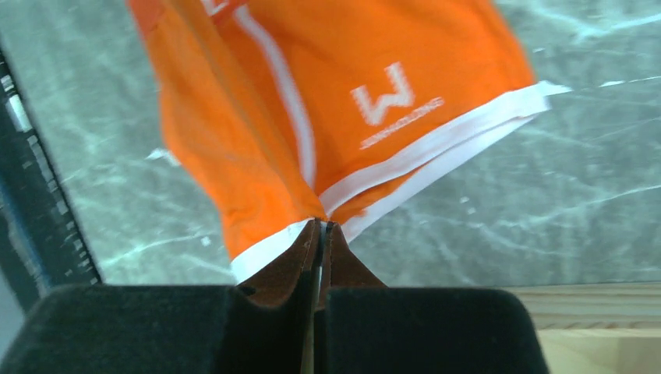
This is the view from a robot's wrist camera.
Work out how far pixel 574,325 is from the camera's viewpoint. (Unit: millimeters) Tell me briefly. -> The range from the camera to pixel 574,325 is 224 millimeters.
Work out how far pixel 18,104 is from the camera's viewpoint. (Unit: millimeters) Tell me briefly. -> The range from the camera to pixel 18,104 is 301 millimeters.
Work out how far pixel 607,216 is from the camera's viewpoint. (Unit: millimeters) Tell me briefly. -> The range from the camera to pixel 607,216 is 239 millimeters.
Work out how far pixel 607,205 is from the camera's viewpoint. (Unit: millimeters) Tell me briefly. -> The range from the camera to pixel 607,205 is 237 millimeters.
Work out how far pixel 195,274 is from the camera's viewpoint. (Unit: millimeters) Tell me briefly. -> The range from the camera to pixel 195,274 is 326 millimeters.
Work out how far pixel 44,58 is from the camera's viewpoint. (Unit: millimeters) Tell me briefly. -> The range from the camera to pixel 44,58 is 282 millimeters.
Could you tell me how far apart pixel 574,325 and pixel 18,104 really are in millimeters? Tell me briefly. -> Pixel 18,104 lies at a distance from pixel 574,325 of about 482 millimeters.
